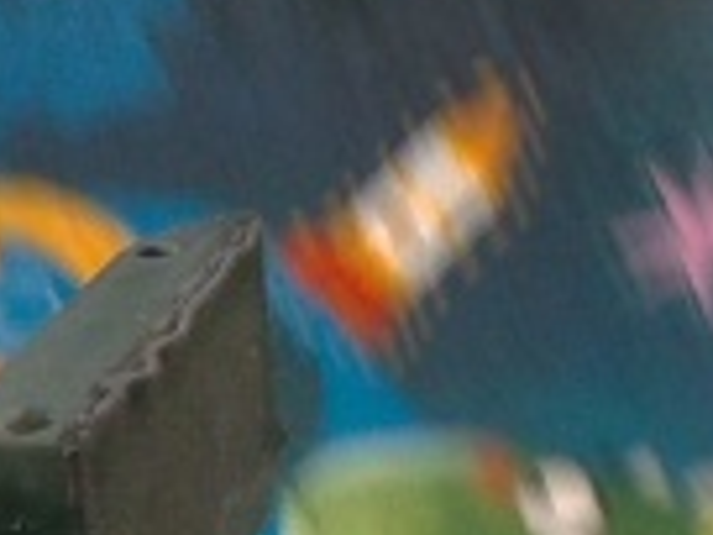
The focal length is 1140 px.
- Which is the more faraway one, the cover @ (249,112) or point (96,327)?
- the cover @ (249,112)
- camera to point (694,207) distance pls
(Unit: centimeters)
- 14.2cm
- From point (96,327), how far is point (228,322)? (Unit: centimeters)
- 1.1cm
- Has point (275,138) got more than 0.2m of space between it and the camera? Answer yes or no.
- no
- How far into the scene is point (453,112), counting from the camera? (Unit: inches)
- 5.8in
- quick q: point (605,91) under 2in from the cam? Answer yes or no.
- no
